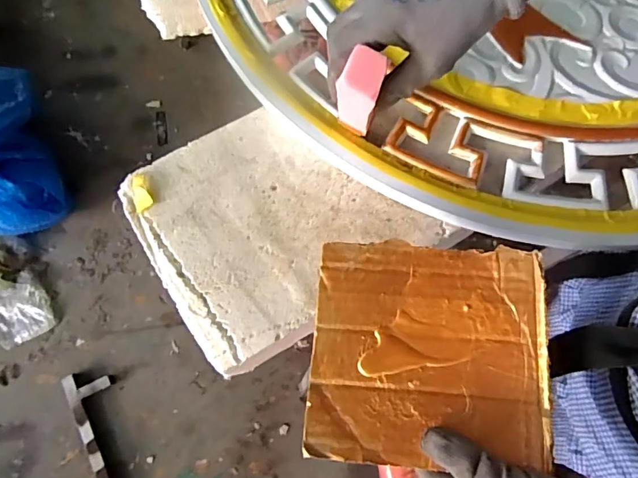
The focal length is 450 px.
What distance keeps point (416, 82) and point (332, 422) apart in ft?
0.835

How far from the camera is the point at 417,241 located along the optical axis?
0.402 m

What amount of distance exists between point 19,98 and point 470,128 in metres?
1.349

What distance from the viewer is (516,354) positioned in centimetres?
30.4

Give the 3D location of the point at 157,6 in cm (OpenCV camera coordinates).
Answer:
(-18.3, -26.6, 52.9)

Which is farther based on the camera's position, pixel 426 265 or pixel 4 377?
pixel 4 377

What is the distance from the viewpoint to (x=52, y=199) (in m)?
1.249

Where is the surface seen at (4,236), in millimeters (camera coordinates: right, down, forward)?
(-888, -7, 1342)

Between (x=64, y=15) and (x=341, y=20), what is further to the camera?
(x=64, y=15)

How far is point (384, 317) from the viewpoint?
0.321m

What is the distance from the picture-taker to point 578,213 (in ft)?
1.261

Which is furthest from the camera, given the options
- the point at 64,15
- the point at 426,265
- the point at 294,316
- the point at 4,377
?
the point at 64,15

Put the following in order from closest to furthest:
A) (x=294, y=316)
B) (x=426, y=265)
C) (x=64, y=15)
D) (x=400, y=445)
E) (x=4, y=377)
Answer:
1. (x=400, y=445)
2. (x=426, y=265)
3. (x=294, y=316)
4. (x=4, y=377)
5. (x=64, y=15)

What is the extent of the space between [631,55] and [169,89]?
1.368m

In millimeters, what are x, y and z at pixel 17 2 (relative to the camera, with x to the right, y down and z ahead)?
(-1094, -864, 1723)

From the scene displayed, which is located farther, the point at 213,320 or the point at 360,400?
the point at 213,320

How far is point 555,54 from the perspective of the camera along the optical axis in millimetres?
436

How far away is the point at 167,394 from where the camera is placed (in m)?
1.226

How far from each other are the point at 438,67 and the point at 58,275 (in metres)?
1.325

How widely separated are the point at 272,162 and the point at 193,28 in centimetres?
26.0

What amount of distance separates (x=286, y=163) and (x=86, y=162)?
4.166 ft

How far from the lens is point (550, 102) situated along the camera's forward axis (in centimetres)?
42.0

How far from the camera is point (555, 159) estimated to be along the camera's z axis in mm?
418
